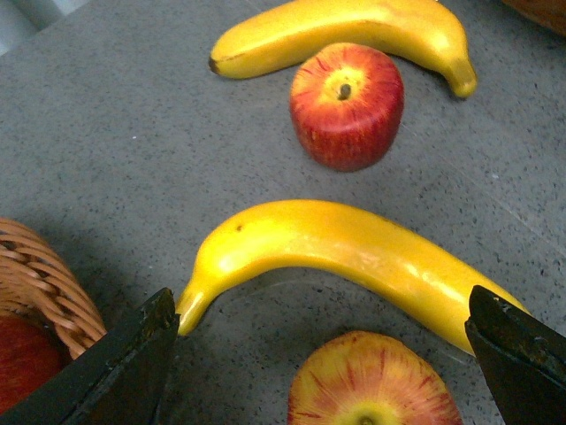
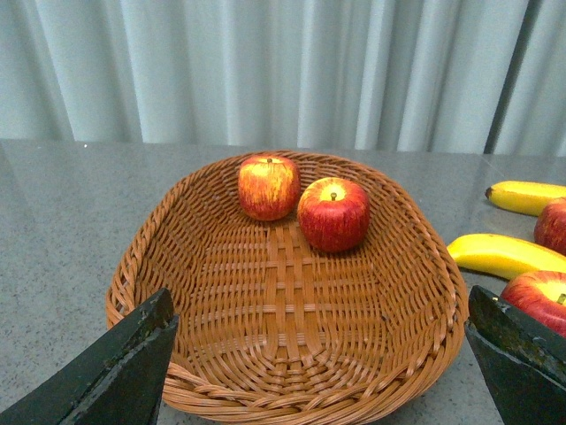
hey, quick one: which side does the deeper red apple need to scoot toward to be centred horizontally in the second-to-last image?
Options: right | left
right

